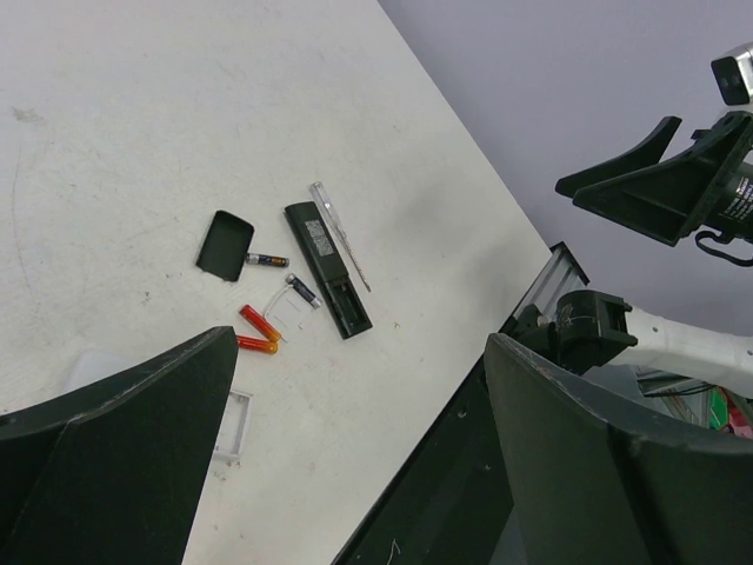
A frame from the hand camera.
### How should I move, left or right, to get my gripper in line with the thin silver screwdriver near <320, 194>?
left

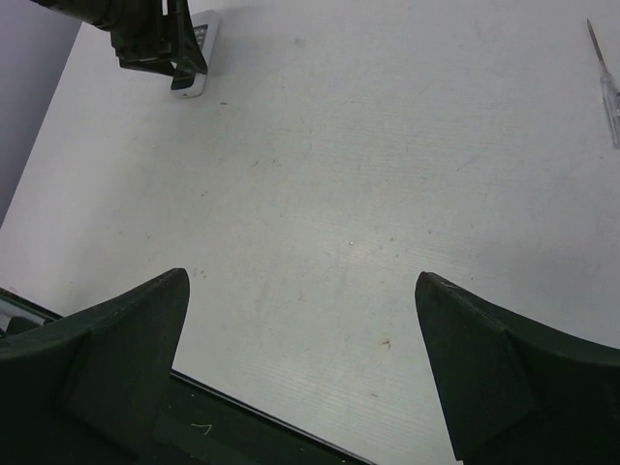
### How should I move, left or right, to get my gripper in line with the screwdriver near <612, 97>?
right

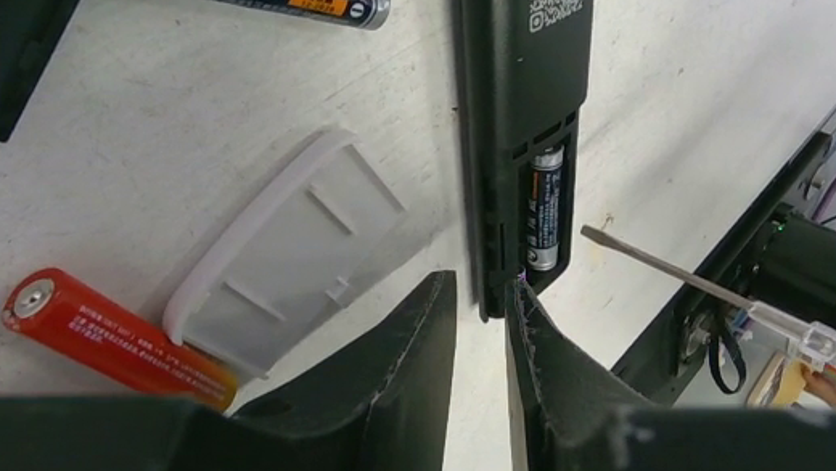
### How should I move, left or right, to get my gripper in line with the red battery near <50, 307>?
left

